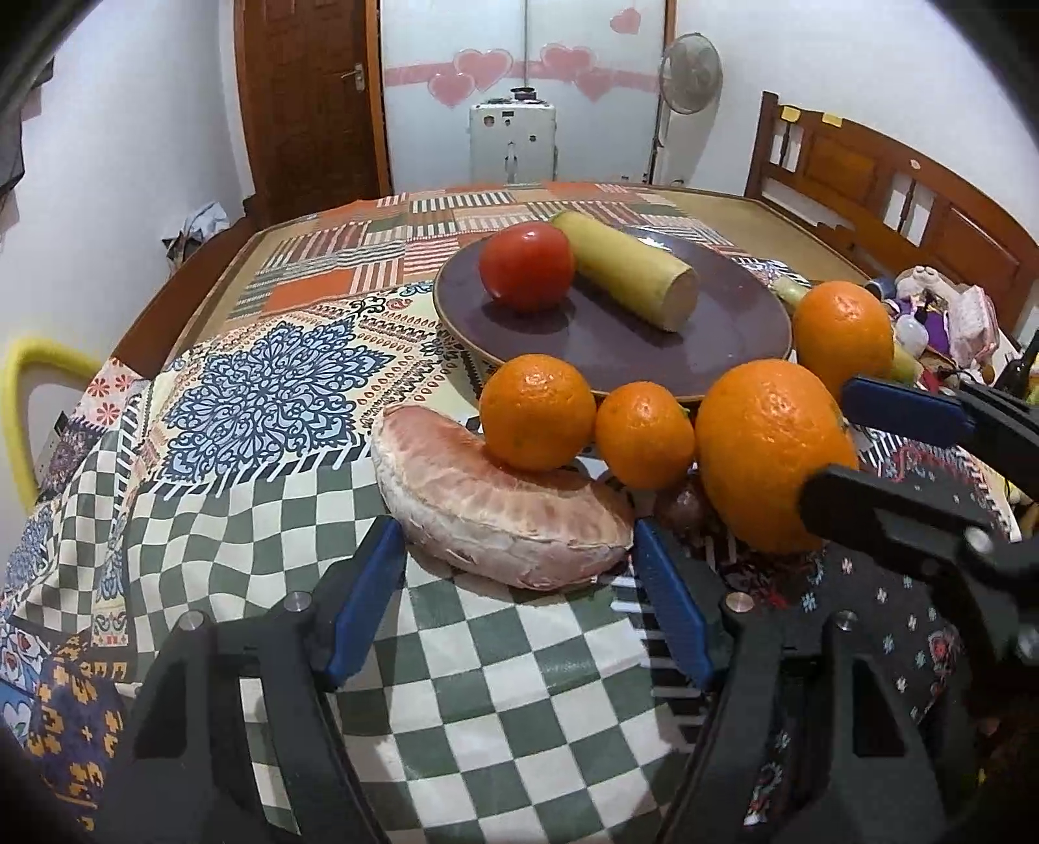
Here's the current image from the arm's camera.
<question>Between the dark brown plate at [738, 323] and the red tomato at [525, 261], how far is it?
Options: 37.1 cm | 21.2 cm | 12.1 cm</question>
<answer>12.1 cm</answer>
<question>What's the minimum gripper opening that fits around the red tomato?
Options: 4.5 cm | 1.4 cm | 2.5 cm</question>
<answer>4.5 cm</answer>
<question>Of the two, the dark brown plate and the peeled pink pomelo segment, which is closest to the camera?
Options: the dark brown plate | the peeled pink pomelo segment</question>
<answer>the peeled pink pomelo segment</answer>
